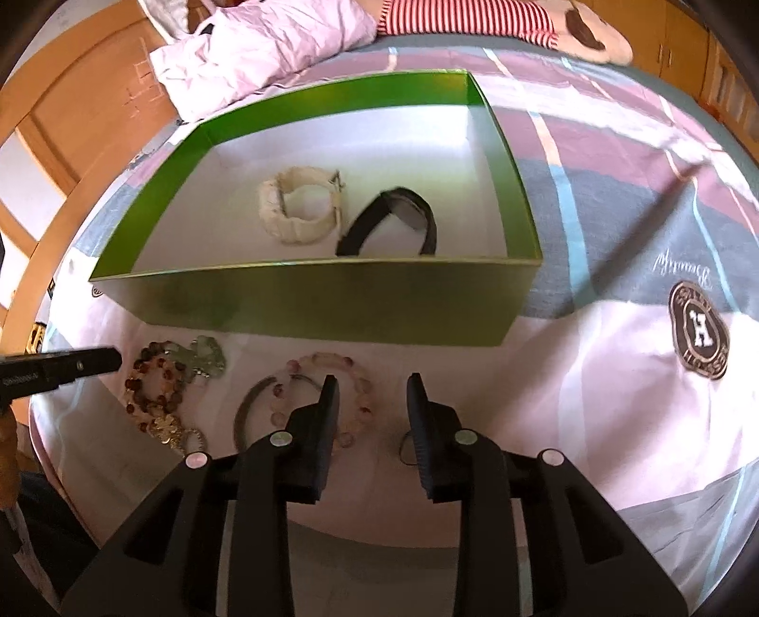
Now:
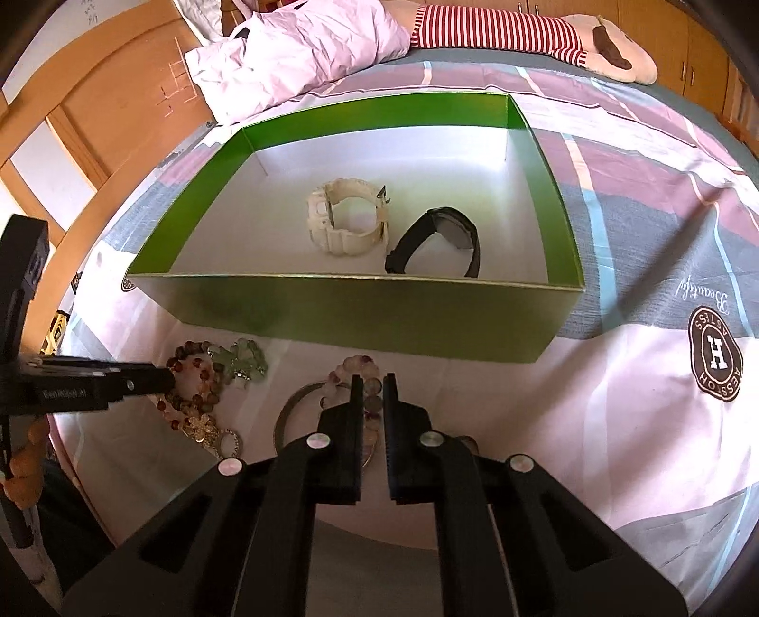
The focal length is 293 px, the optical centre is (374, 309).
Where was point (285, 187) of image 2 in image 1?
[244, 180]
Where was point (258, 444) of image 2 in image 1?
[220, 440]
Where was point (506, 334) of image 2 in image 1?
[462, 316]
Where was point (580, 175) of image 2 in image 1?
[548, 151]
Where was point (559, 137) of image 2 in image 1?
[526, 115]
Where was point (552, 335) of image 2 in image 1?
[514, 314]
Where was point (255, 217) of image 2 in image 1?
[214, 211]
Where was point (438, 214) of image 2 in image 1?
[392, 195]
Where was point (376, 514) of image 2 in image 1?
[340, 510]
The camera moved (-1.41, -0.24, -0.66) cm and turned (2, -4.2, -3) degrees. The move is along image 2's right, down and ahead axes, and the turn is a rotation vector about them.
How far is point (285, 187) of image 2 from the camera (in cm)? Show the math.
In image 1: (244, 180)
Lens distortion: too large to triangulate
Estimated depth ≈ 28.0 cm
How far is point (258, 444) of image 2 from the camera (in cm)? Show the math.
In image 1: (220, 440)
Lens distortion: too large to triangulate
Estimated depth ≈ 15.2 cm
